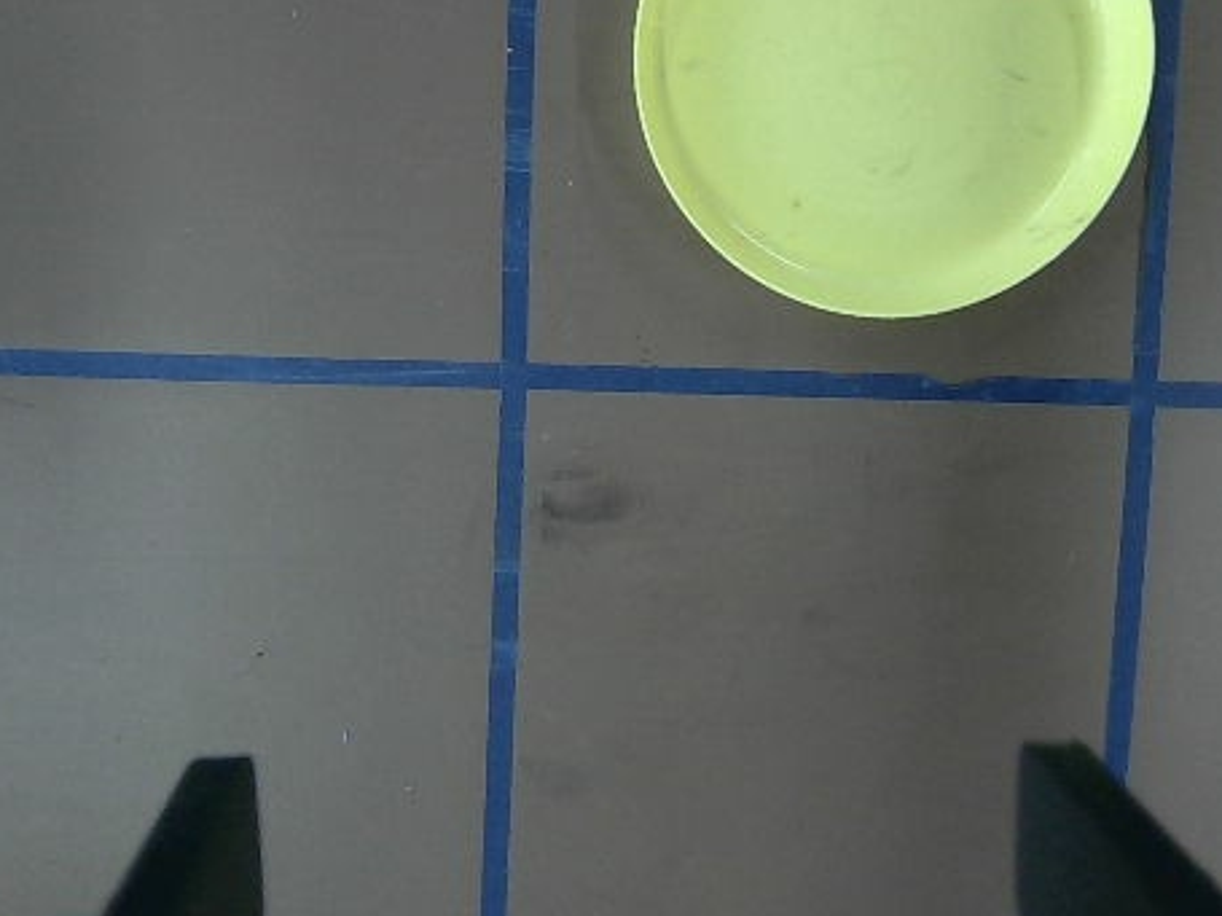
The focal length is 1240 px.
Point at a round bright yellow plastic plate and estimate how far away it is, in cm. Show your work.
Position in the image: (895, 38)
Edges: (635, 52), (1150, 52)
Size in pixels = 1150 - 635 = 515 px
Actual size ≈ 18.2 cm
Distance from the camera = focal length · actual size / size in pixels = 1240 · 18.2 / 515 = 43.8 cm
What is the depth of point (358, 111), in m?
0.45
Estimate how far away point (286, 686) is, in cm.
47.3
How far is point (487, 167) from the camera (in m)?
0.46
